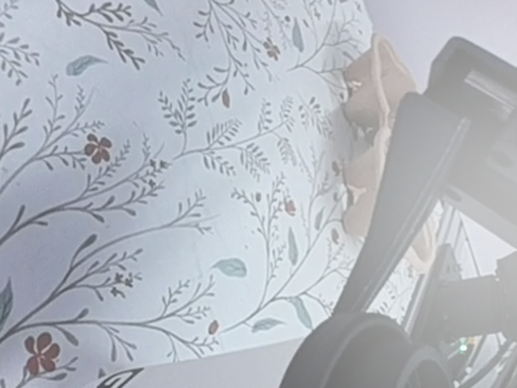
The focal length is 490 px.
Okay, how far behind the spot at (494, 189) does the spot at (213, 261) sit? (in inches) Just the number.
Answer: 3.1
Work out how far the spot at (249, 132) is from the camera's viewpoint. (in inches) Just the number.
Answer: 11.7
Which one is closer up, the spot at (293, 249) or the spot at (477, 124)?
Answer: spot at (477, 124)
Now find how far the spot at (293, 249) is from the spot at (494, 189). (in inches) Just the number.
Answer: 6.2
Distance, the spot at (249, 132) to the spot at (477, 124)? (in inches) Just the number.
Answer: 6.5
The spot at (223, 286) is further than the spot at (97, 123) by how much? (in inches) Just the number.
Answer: 1.5
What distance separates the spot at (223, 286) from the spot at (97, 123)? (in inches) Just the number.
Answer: 4.0
